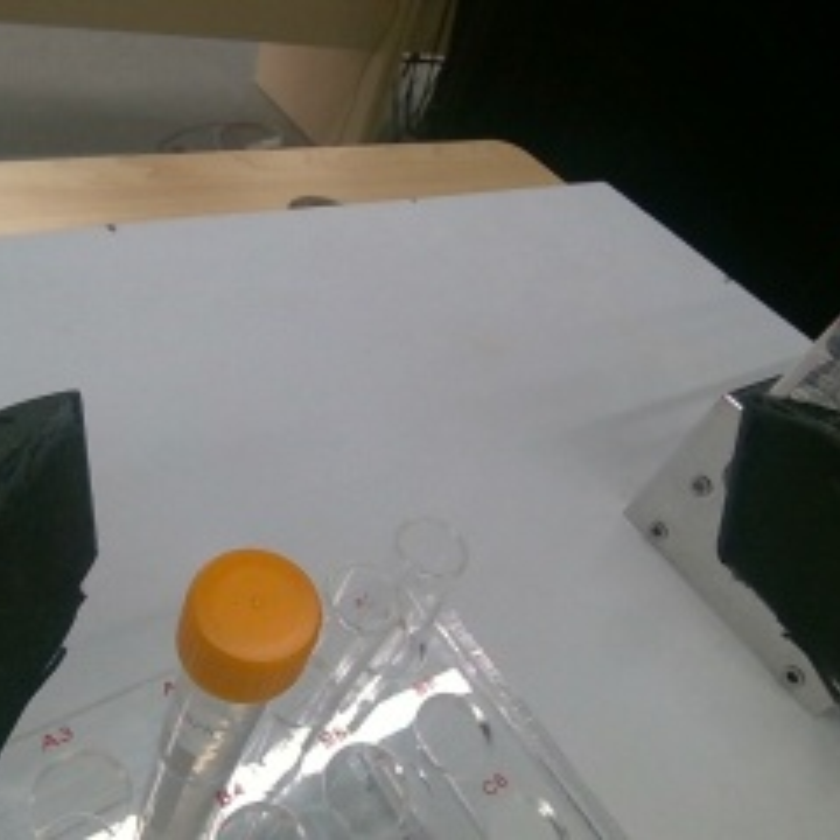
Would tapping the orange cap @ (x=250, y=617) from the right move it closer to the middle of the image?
No.

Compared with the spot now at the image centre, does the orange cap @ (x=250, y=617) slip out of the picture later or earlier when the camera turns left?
Later.

